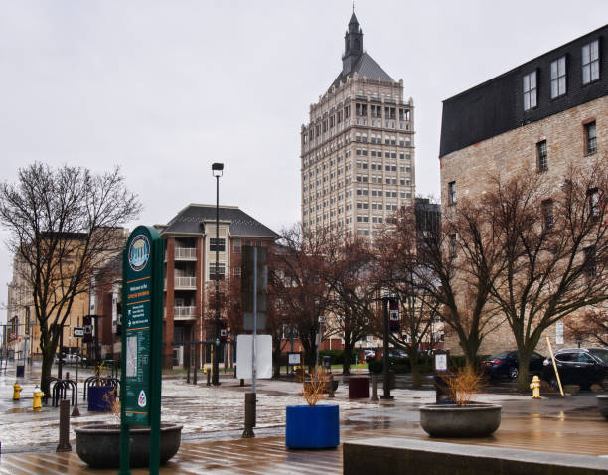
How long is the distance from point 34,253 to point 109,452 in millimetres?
23959

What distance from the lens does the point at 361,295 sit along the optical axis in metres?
59.0

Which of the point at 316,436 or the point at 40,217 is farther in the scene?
the point at 40,217

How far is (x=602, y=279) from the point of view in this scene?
3169cm

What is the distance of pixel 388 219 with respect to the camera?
1572 inches

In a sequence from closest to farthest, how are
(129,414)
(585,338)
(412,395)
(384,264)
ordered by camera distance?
(129,414), (412,395), (384,264), (585,338)

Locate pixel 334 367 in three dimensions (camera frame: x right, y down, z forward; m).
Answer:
(2.69, 11.52, 68.69)

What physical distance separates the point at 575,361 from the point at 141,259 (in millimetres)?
27633

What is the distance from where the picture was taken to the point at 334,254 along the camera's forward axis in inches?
2136

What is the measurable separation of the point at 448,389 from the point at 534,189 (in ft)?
73.9

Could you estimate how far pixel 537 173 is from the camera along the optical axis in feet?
156

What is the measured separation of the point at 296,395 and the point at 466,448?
23.0 metres

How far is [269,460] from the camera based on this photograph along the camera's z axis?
11766 mm

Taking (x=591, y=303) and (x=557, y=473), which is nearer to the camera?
(x=557, y=473)

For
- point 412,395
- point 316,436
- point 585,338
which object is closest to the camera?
point 316,436

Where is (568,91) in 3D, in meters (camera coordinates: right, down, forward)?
(16.15, -8.88, 47.16)

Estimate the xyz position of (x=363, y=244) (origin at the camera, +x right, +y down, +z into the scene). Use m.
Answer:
(3.86, 0.49, 50.44)

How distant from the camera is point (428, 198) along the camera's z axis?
3903cm

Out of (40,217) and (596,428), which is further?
(40,217)

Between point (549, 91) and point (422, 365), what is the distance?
2009cm

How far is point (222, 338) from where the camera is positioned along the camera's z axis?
41.8m

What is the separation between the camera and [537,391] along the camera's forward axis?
26.6 metres

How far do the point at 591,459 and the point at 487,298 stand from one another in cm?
2943
